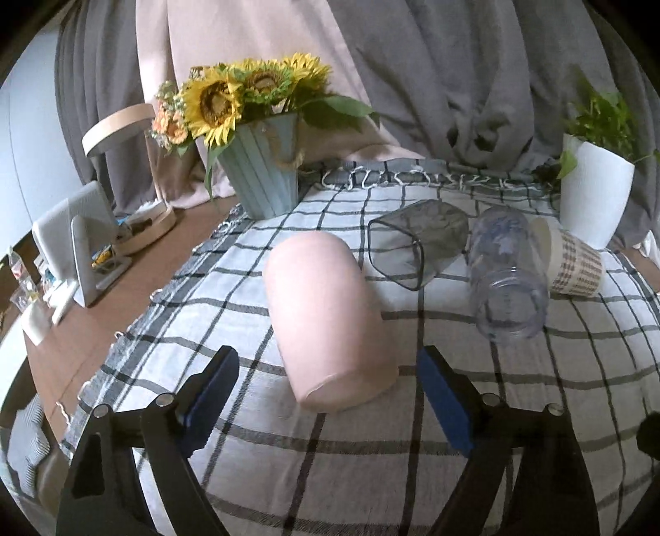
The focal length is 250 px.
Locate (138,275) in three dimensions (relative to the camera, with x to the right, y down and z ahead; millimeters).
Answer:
(-320, -9, 345)

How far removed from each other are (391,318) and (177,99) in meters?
0.357

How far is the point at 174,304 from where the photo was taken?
25.4cm

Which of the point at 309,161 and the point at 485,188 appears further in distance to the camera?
the point at 309,161

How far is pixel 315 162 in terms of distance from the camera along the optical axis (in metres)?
0.470

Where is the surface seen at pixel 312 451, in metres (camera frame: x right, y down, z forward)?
(-0.008, 0.101, 0.126)

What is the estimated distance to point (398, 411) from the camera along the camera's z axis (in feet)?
0.453

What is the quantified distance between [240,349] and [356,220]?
0.777 ft

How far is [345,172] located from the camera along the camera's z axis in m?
0.456

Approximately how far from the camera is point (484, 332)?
0.163 metres

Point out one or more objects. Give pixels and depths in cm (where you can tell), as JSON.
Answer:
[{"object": "wooden table", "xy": [136, 280], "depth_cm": 33.2}, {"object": "sunflower pot", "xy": [263, 177], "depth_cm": 35.0}, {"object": "pink cup", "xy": [326, 317], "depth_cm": 13.2}, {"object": "clear plastic cup", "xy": [505, 275]}, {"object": "houndstooth paper cup", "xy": [571, 263]}, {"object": "white plant pot", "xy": [593, 193]}]

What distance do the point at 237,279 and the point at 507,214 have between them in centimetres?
28.1

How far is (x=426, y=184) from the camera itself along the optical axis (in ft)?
1.337

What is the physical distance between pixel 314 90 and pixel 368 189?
0.665 ft

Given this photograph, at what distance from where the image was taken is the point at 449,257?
230 mm

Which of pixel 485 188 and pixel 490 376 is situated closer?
pixel 490 376

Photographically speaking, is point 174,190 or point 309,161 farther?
point 174,190

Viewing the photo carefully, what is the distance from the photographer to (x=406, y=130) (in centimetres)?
45.3
